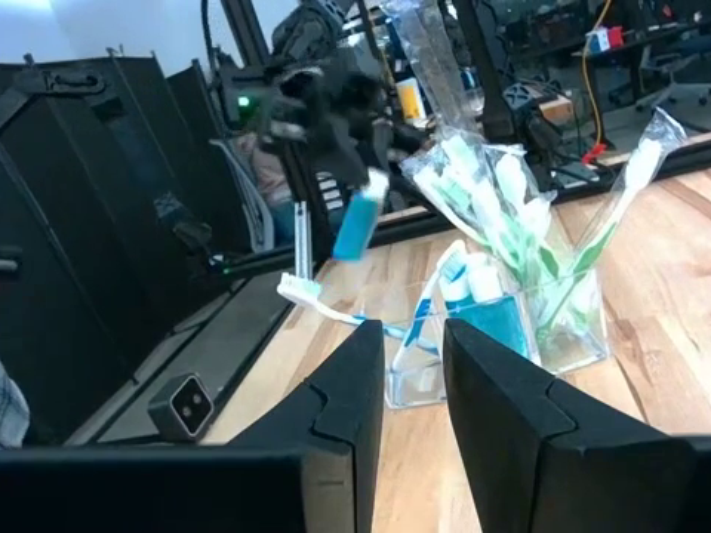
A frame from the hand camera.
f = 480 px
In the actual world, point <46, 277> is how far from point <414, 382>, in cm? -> approx. 256.4 cm
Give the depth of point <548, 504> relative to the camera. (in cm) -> approx. 5.9 cm
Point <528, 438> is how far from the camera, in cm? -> approx. 6.4 cm
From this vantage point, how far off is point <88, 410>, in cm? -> approx. 246.6 cm
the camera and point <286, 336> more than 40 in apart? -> no
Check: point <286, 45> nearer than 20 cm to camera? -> no
